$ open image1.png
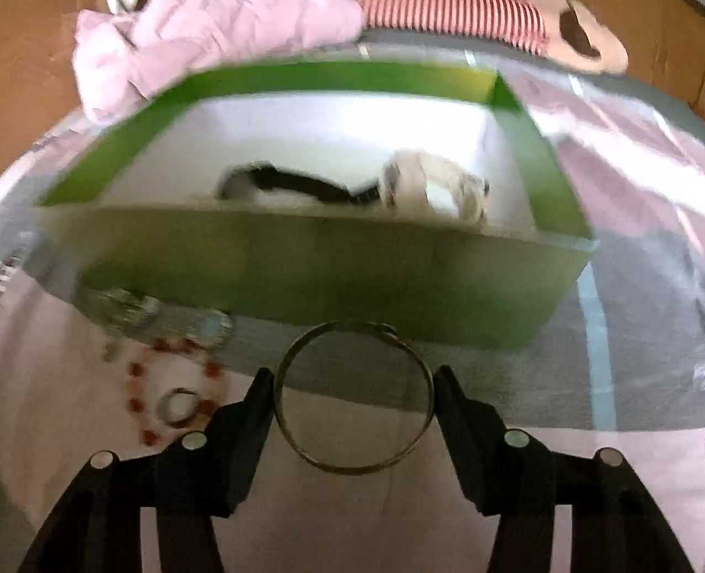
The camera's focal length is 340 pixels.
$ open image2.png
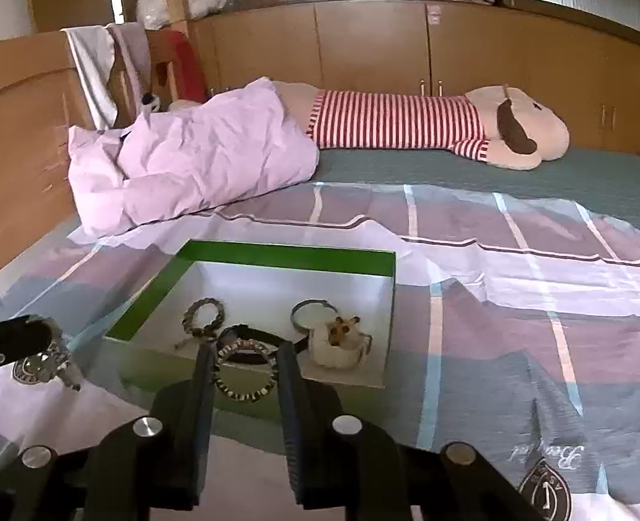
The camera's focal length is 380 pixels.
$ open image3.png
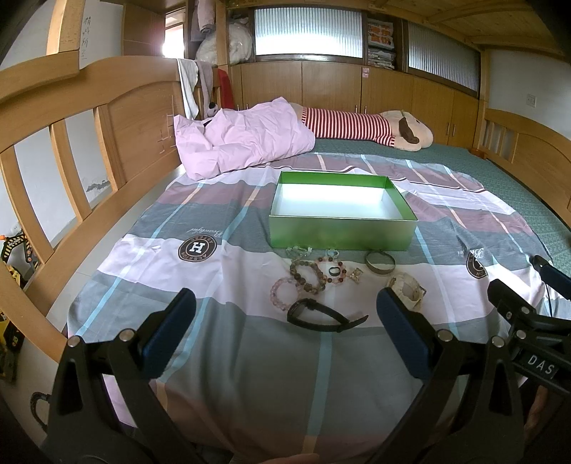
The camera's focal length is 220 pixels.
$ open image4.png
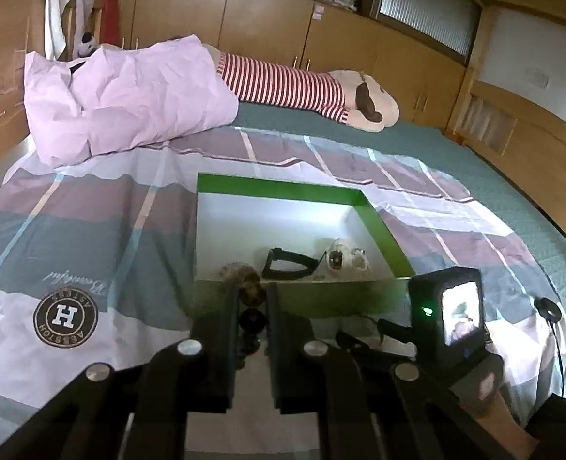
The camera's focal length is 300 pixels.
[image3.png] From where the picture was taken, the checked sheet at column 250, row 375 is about 21.5 centimetres away.
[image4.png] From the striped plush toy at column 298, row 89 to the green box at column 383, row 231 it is 81.2 centimetres.
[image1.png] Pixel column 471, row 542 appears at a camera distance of 9.6 centimetres.
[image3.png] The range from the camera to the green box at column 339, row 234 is 37.6 centimetres.
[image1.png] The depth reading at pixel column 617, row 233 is 19.6 centimetres.
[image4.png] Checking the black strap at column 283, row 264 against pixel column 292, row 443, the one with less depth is pixel column 292, row 443.
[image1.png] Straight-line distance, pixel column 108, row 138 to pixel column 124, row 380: 16.3 centimetres.
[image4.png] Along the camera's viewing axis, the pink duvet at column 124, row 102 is 52.1 centimetres out.
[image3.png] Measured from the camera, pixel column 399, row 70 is 110.5 centimetres away.
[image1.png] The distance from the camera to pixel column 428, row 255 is 10.8 centimetres.
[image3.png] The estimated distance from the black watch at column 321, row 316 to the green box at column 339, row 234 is 15.0 centimetres.
